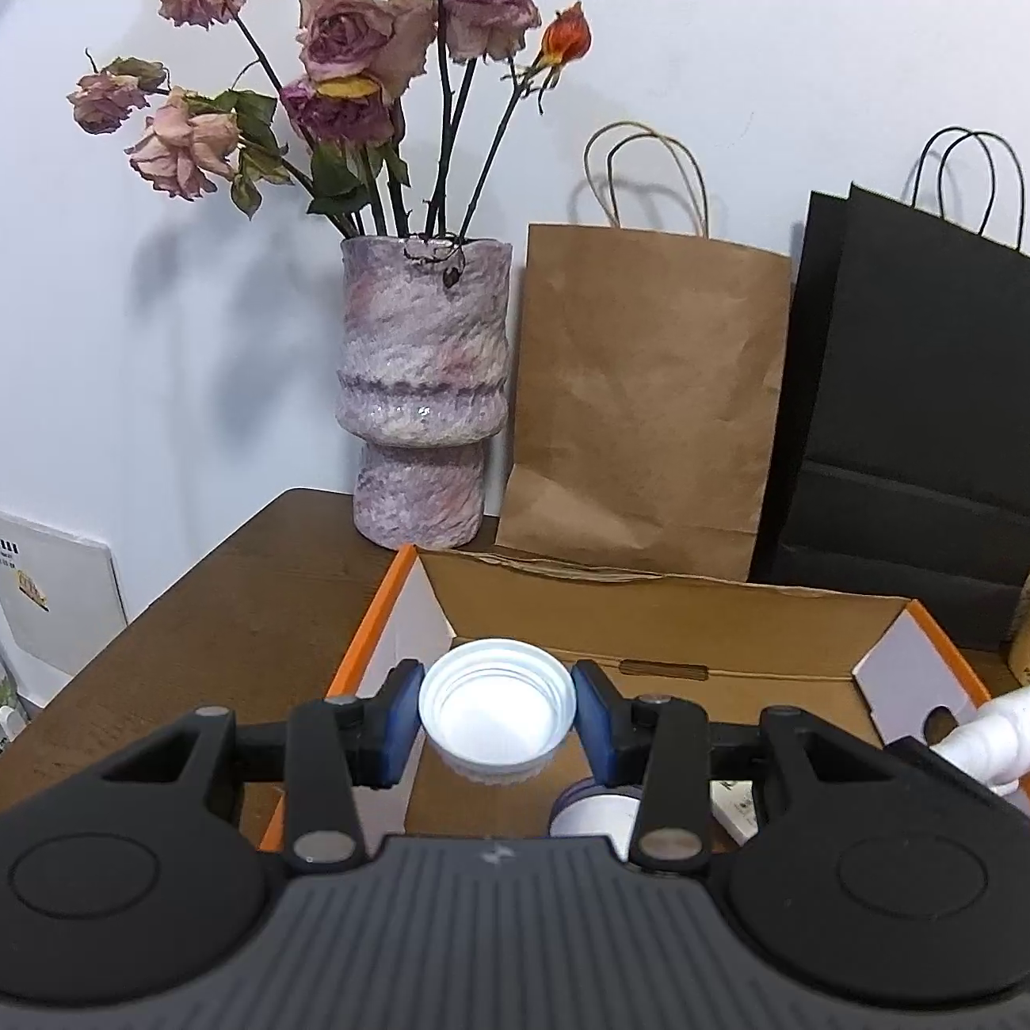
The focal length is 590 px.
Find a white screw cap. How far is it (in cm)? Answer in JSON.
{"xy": [497, 706], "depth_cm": 13.6}
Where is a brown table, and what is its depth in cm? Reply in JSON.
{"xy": [250, 619], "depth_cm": 36.4}
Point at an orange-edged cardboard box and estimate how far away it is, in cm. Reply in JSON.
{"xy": [670, 619], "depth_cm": 33.6}
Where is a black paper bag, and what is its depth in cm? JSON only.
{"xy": [932, 421], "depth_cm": 33.0}
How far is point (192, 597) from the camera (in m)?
0.38
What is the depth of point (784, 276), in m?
0.37
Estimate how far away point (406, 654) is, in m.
0.28
